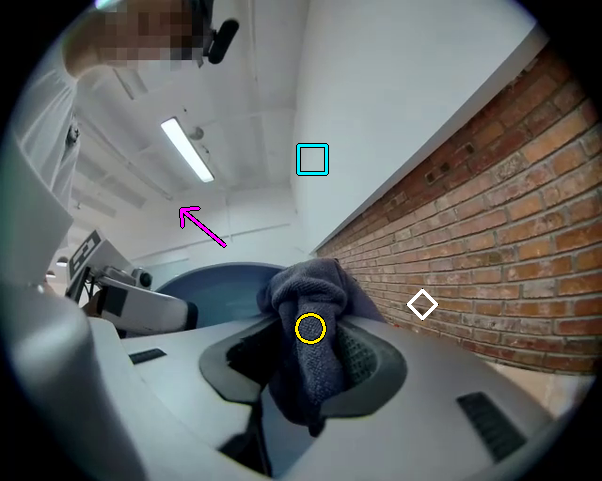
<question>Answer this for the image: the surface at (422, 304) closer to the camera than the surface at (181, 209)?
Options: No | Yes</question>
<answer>Yes</answer>
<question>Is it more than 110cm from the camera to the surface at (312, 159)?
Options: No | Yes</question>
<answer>Yes</answer>
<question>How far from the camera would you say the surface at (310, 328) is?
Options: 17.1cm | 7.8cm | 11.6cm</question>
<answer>7.8cm</answer>
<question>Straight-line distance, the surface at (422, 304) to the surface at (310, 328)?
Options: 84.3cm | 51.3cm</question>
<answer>84.3cm</answer>
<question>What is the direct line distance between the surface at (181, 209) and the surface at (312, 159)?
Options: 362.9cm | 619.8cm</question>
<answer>362.9cm</answer>
